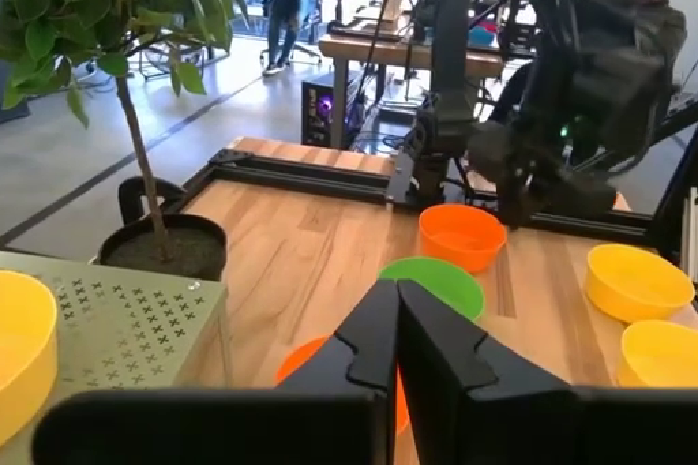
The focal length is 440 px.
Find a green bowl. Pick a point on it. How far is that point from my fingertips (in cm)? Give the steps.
Where the fingertips would meet: at (398, 303), depth ≈ 11.0 cm
Green bowl: at (446, 281), depth ≈ 53.7 cm
Ahead = object depth − fingertip depth = 53.7 − 11.0 = 42.7 cm
Right of the fingertips ≈ 9.8 cm
Down from the fingertips ≈ 4.9 cm
Distance = √(ahead² + right² + down²) = √(42.7² + 9.8² + 4.9²) = 44.1 cm
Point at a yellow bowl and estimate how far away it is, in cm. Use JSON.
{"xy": [674, 357], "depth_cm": 46.8}
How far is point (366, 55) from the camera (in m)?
2.044
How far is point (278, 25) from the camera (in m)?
4.750
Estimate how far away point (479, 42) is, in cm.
212.9
